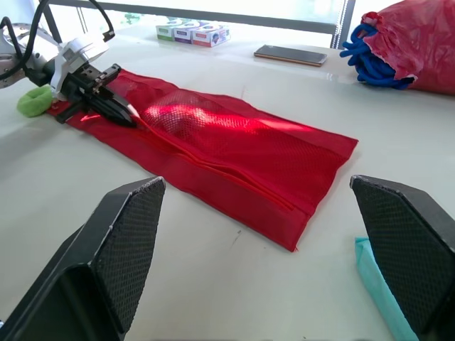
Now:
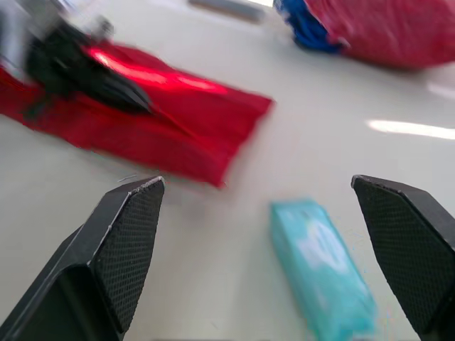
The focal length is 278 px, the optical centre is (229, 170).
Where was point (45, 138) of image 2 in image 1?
hidden
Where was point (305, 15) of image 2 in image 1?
[368, 56]
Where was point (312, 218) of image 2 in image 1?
hidden
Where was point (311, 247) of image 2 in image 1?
hidden
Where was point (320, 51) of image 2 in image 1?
[387, 87]
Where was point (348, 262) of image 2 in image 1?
hidden
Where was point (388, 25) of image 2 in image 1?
out of view
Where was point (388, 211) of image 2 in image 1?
on the gripper
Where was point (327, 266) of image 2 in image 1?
hidden
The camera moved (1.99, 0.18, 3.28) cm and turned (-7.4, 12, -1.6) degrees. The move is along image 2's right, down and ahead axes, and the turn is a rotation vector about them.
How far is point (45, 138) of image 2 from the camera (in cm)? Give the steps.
In image 1: hidden, so can't triangulate
Depth by eye ≈ 23.9 cm
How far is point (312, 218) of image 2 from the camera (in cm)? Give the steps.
In image 1: hidden, so can't triangulate
Depth by eye ≈ 19.2 cm
